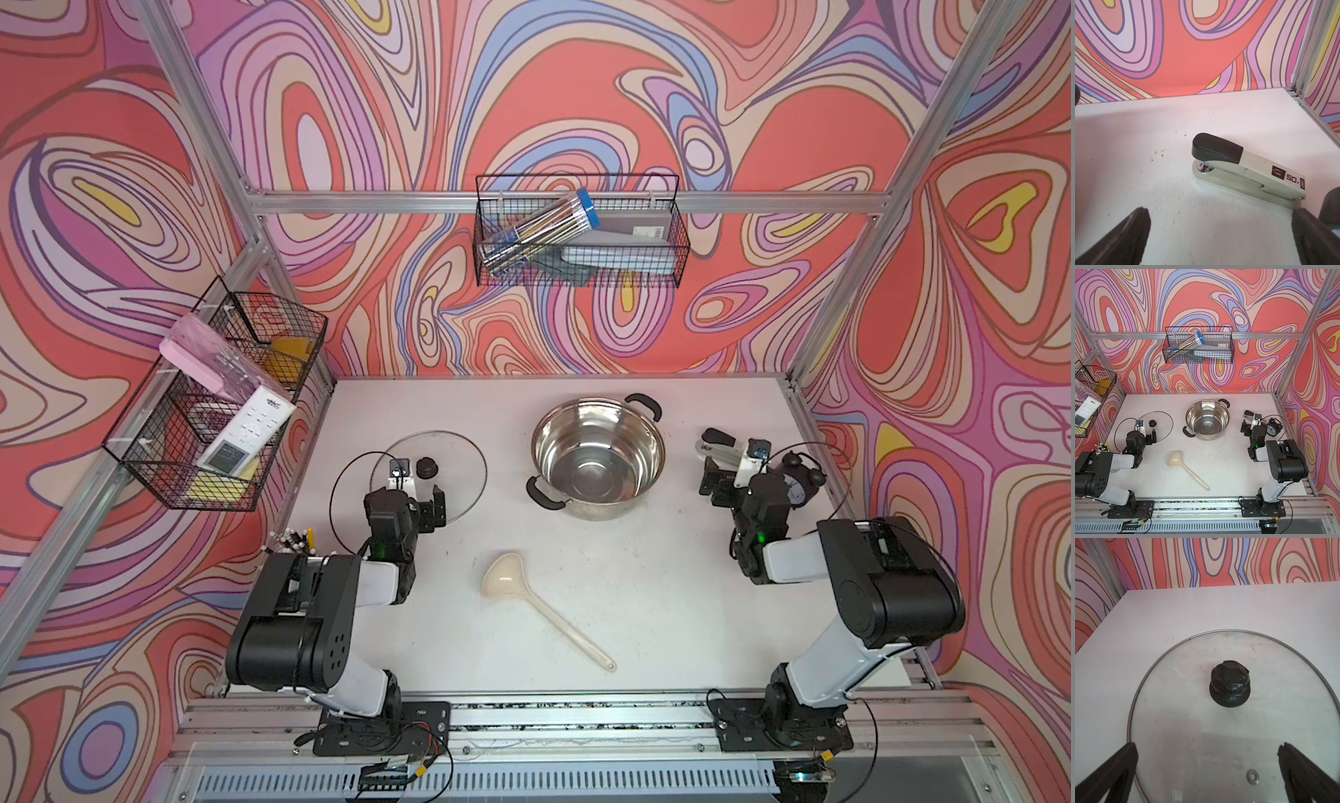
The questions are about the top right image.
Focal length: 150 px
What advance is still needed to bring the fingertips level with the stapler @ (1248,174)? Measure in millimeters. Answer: 82
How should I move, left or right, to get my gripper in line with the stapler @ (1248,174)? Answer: right
